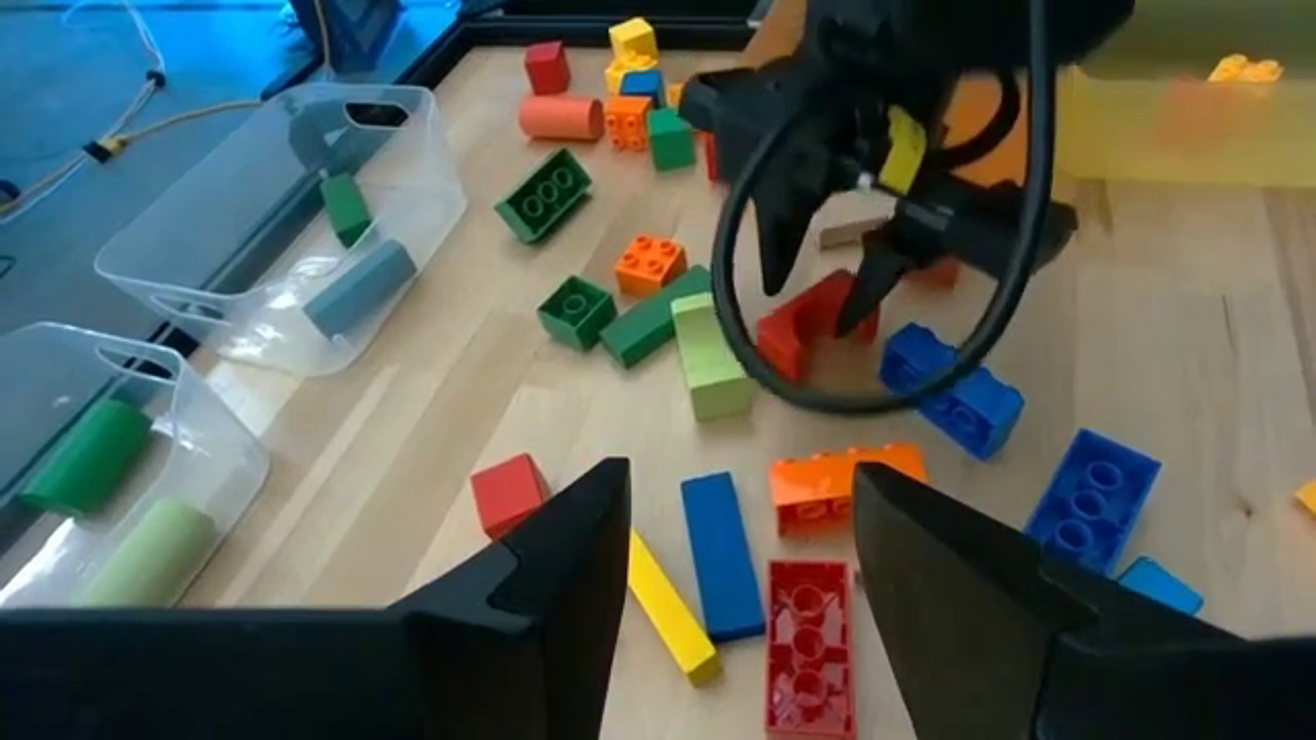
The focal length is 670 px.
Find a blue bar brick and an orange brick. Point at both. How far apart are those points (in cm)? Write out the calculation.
Blue bar brick: pixel (720, 543), depth ~ 29.2 cm
Orange brick: pixel (650, 266), depth ~ 39.4 cm
Offset in the image plane ~ 14.2 cm
Depth offset = 39.4 - 29.2 = 10.2 cm
Distance = sqrt(offset in the image plane**2 + depth offset**2) = sqrt(14.2**2 + 10.2**2) = 17.5 cm
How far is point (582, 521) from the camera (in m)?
0.081
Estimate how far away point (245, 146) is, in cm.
46.8
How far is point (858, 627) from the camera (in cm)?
27.3
